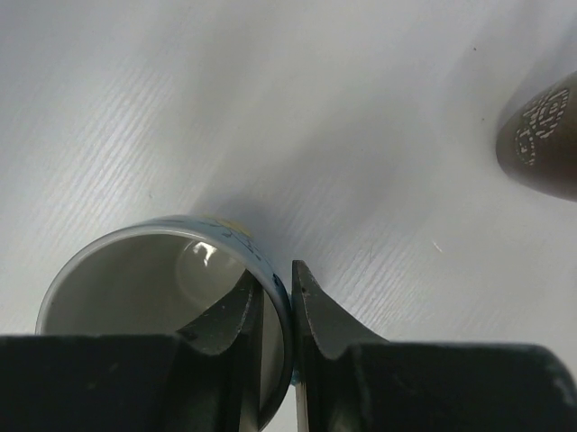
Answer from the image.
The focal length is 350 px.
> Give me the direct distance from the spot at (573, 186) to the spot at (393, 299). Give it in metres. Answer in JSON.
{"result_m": 0.107}
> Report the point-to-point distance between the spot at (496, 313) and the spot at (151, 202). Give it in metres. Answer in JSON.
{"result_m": 0.218}
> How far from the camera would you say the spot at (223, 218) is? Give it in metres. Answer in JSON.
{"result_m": 0.208}
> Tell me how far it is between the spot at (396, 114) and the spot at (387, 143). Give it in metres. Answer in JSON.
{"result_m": 0.017}
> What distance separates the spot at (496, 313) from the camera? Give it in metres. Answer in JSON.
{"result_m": 0.212}
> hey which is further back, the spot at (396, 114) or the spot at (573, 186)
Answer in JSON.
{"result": "spot at (396, 114)"}
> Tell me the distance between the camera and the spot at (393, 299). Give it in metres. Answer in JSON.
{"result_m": 0.212}
